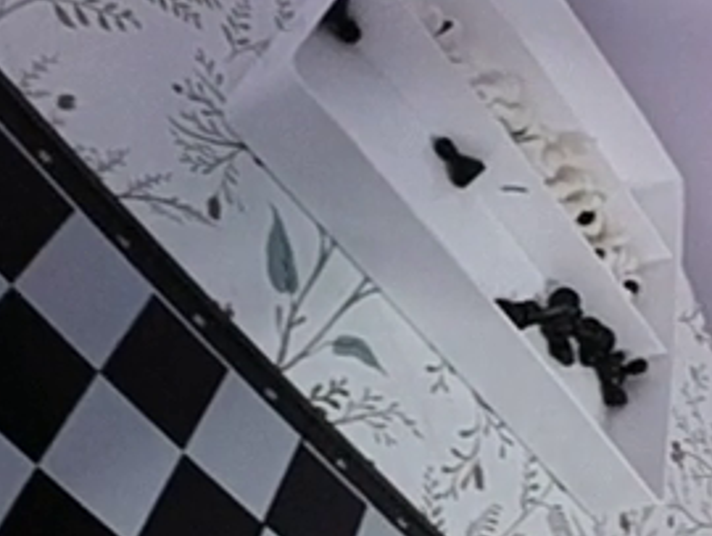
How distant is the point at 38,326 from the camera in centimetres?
21.3

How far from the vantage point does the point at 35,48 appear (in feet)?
0.856

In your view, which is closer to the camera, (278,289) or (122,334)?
(122,334)

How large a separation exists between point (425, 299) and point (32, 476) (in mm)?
181

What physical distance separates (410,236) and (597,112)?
0.270 meters

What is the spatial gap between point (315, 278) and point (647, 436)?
20.6 centimetres

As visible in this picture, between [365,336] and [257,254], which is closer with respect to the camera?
[257,254]

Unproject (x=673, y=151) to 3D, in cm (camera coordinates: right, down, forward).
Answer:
(23.8, -9.1, 64.8)

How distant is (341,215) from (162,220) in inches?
2.91

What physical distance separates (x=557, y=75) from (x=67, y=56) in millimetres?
343

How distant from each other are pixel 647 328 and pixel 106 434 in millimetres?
318

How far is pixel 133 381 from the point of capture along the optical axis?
0.228 meters

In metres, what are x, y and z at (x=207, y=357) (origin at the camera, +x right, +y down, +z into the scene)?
(-0.042, 0.025, 0.250)

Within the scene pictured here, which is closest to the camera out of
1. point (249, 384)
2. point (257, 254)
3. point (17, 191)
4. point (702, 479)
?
point (17, 191)

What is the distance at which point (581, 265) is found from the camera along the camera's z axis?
17.21 inches

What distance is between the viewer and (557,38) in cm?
52.2

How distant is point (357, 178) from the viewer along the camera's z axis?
0.312m

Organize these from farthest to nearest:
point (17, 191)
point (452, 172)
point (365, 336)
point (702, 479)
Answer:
point (702, 479) > point (452, 172) > point (365, 336) > point (17, 191)

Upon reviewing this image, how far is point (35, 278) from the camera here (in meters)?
0.217

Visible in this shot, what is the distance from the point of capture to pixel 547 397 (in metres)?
0.360

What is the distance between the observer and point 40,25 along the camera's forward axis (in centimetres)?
26.6

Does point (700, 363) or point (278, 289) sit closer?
point (278, 289)

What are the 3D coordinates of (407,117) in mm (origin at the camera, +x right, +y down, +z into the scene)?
(22, -67, 400)
